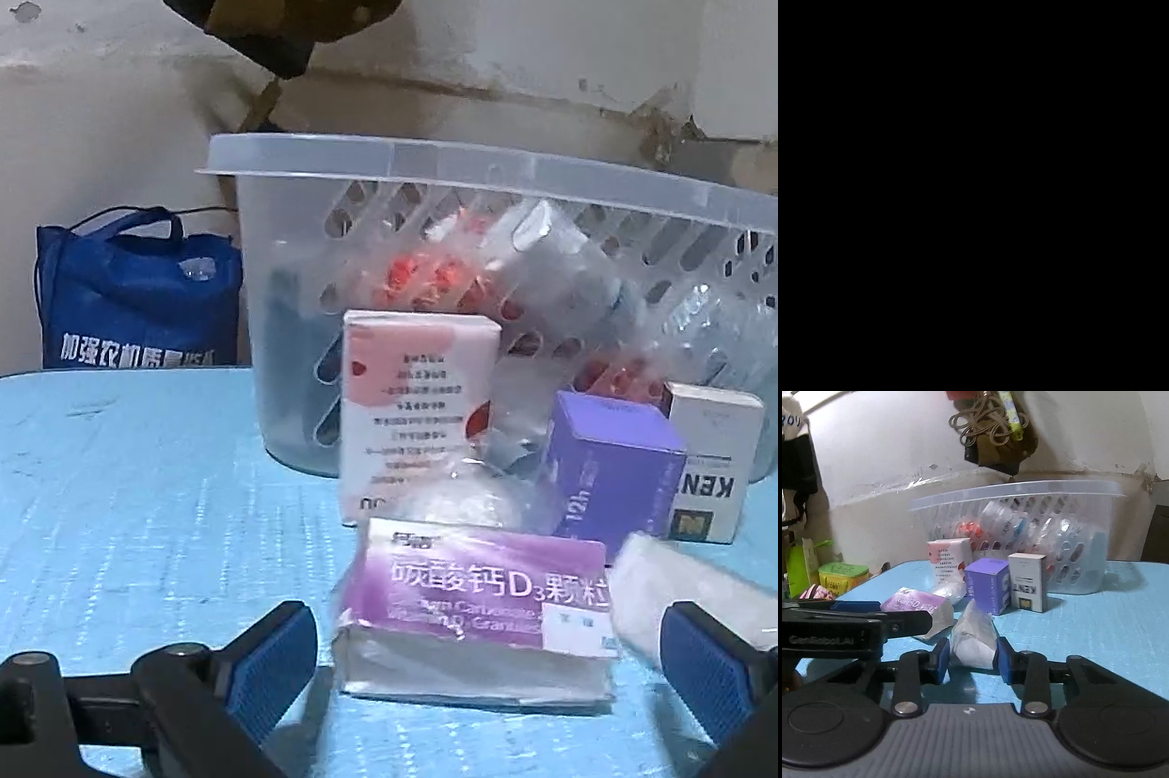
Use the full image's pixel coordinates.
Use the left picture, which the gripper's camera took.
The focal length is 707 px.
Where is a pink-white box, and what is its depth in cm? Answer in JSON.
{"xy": [415, 407], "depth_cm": 23.5}
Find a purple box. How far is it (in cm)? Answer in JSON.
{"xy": [609, 474], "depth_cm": 22.3}
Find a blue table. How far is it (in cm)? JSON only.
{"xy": [62, 519], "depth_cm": 22.2}
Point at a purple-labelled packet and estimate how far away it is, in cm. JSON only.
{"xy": [478, 623], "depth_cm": 16.0}
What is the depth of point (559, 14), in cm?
102.7
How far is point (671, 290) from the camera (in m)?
0.254
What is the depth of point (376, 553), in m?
0.170
